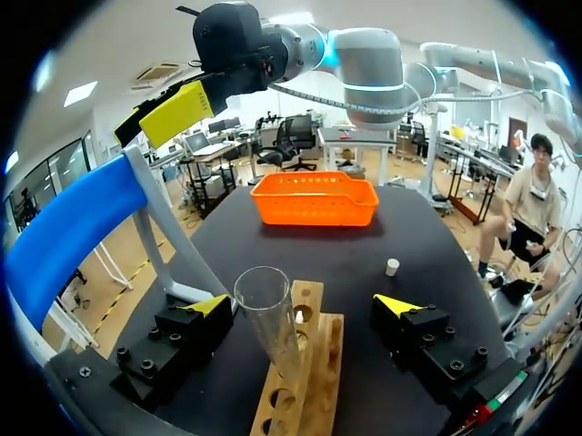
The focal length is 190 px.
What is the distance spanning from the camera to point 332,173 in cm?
51.3

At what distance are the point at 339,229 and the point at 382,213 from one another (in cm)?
14.2

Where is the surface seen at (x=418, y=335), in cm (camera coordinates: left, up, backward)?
(-5.0, -4.6, -6.1)

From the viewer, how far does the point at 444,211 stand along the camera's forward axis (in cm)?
185.5

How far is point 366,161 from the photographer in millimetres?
3501

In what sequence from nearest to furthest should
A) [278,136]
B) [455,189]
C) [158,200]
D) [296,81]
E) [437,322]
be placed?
1. [437,322]
2. [158,200]
3. [278,136]
4. [455,189]
5. [296,81]

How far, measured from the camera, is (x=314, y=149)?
12.141ft

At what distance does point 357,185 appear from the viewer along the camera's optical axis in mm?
515

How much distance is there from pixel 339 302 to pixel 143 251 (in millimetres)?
2332

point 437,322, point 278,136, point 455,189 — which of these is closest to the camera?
point 437,322

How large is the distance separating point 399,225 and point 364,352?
331mm

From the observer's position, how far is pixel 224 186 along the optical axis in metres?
2.52

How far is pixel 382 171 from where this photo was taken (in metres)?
1.75

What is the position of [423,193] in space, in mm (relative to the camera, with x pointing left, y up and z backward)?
(-1514, 423, -2010)

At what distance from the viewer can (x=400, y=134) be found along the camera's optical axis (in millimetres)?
3677

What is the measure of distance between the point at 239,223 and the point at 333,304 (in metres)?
0.33

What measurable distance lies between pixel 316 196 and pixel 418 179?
313.6cm

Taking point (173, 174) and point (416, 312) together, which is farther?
point (173, 174)

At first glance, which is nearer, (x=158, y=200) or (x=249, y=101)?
(x=158, y=200)

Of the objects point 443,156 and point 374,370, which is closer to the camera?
point 374,370

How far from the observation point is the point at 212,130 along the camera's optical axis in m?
4.92

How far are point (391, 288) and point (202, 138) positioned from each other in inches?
95.53

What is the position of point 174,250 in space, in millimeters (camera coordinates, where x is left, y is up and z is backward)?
(1281, -234, -1649)
